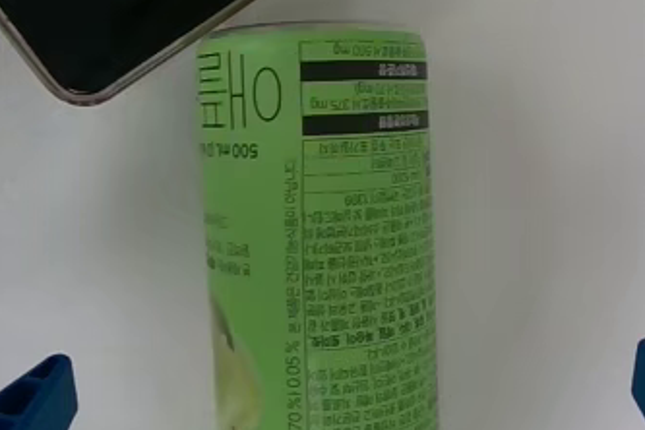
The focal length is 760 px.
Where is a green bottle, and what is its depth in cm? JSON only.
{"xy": [318, 200], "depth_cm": 18.4}
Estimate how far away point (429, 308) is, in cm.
20.5
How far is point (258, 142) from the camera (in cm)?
18.6
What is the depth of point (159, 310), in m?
0.24
